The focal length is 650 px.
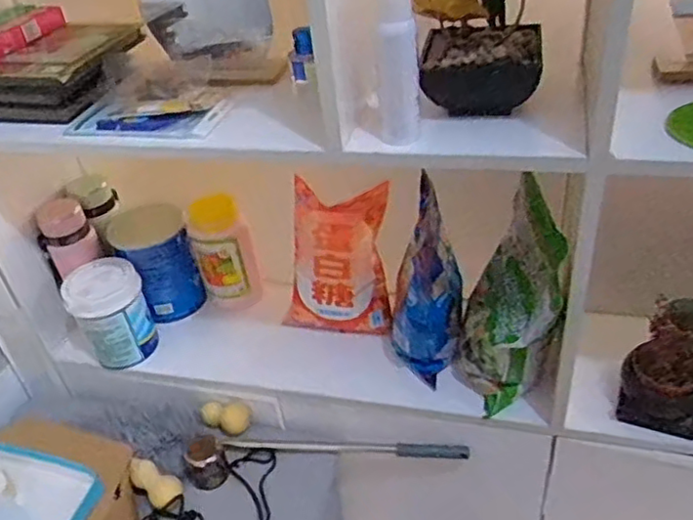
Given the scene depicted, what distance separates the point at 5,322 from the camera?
104.4 centimetres

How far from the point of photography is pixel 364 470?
3.902ft

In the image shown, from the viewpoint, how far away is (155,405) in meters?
0.98

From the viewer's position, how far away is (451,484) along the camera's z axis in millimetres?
1135

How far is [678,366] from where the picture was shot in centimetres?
82.3

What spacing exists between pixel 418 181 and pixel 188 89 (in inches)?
13.53

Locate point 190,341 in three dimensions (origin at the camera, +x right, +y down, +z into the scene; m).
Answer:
(-0.272, 0.142, 1.134)

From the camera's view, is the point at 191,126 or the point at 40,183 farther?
the point at 40,183

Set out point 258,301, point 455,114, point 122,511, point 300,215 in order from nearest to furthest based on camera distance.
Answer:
point 455,114, point 122,511, point 300,215, point 258,301

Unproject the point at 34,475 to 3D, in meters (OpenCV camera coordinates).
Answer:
(-0.399, 0.276, 0.832)

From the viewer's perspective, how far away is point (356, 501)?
1259 mm

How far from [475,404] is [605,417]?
0.576ft

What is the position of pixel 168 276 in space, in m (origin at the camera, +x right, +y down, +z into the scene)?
(-0.301, 0.027, 1.099)

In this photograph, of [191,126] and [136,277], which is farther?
[136,277]

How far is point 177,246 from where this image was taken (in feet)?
3.57

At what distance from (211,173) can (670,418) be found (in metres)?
0.77

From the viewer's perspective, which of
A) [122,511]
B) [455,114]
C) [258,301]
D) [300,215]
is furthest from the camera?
[258,301]

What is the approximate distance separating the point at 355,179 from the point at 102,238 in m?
0.43

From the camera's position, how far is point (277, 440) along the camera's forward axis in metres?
1.01

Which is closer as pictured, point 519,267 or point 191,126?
point 191,126

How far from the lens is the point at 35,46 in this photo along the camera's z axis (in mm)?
903

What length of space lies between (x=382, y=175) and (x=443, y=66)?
0.31 meters

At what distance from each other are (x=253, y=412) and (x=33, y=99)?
0.55 meters
